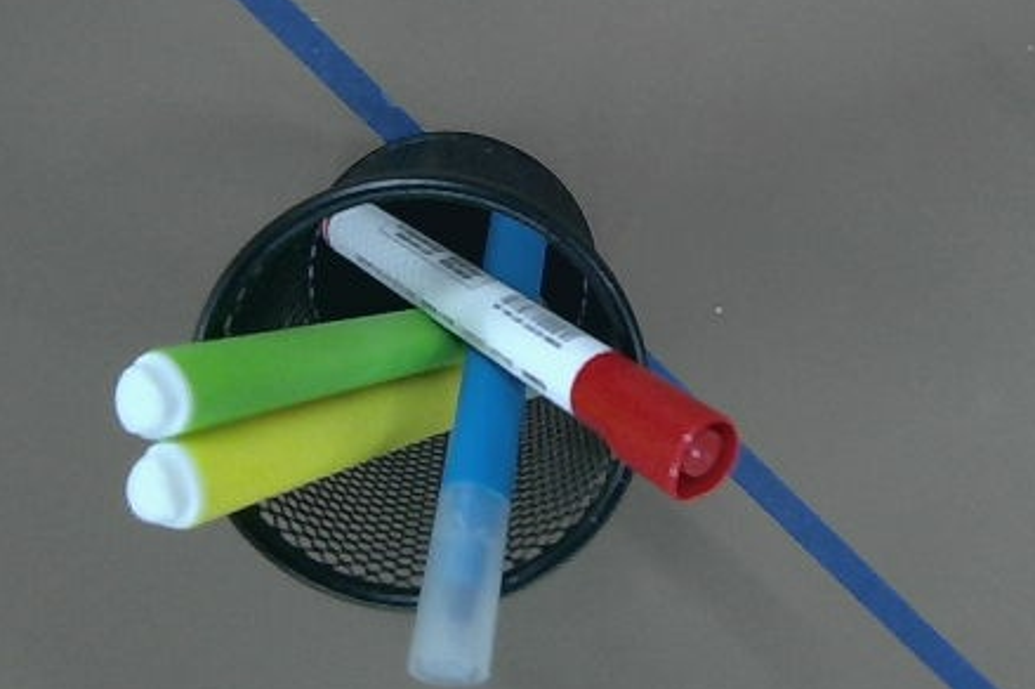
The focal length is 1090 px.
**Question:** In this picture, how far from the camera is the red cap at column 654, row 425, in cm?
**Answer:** It's 19cm away.

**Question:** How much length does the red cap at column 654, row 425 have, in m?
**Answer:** Approximately 0.03m.

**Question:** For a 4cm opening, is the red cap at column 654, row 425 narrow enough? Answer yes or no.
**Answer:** yes

